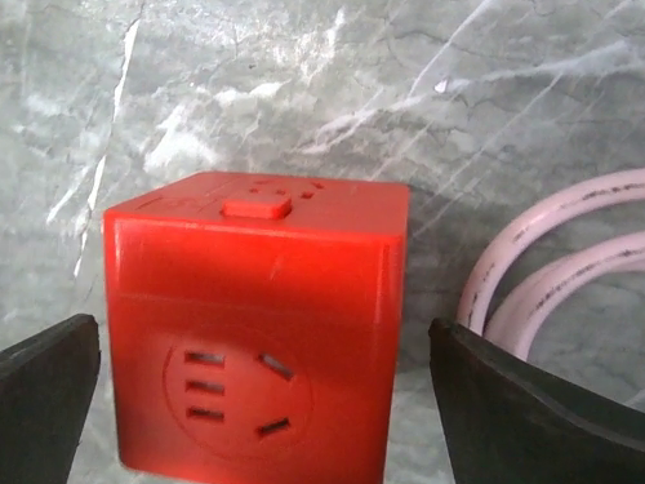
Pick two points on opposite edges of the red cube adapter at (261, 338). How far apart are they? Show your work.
Actual span ≈ 5.7 cm
Endpoints: (109, 328), (396, 348)
Span in pixels = sqrt((396 - 109)^2 + (348 - 328)^2) = 288 px
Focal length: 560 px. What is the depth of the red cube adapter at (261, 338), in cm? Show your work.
Distance = focal length * actual span / span in pixels = 560 * 5.7 / 288 = 11.1 cm
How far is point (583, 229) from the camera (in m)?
0.14
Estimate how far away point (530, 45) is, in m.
0.13
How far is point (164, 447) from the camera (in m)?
0.12
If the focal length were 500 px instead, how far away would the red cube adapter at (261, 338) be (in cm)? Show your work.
Distance = focal length * actual span / span in pixels = 500 * 5.7 / 288 = 9.9 cm
